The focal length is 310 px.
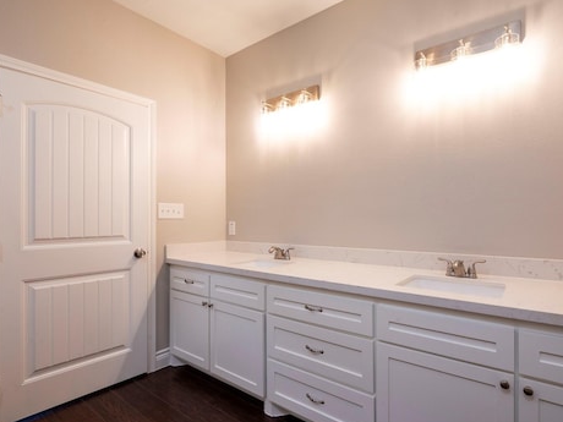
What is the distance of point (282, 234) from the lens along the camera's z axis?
99.9 inches

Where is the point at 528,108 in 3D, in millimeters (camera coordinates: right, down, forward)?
(1260, -525, 1433)

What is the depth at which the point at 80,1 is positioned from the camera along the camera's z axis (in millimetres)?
2131

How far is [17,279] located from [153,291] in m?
0.82

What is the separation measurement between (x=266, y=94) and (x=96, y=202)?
1.53 m

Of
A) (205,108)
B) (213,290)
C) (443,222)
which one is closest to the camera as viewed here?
(443,222)

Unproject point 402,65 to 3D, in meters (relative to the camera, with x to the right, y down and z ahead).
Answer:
(0.77, -0.93, 1.84)

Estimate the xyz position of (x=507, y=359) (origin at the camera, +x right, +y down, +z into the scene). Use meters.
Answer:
(0.82, 0.54, 1.08)

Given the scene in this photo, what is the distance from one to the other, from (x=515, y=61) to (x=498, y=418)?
1.63m

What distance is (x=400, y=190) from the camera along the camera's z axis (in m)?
1.88

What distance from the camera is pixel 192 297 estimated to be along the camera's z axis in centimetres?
236

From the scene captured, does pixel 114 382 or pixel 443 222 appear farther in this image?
pixel 114 382

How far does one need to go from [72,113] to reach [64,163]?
33 cm

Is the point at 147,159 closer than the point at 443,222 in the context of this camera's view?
No

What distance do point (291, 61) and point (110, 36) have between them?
1.33m

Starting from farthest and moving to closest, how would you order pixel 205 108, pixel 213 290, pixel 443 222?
pixel 205 108
pixel 213 290
pixel 443 222

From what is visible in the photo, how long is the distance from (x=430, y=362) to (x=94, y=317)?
6.85ft

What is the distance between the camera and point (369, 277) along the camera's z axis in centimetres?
164

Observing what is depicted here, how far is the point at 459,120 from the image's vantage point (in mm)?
1641

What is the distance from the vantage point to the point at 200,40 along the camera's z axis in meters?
2.74

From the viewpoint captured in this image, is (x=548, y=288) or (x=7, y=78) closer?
(x=548, y=288)

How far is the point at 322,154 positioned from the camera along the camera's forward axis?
2.26 meters

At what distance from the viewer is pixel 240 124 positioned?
2.87 m
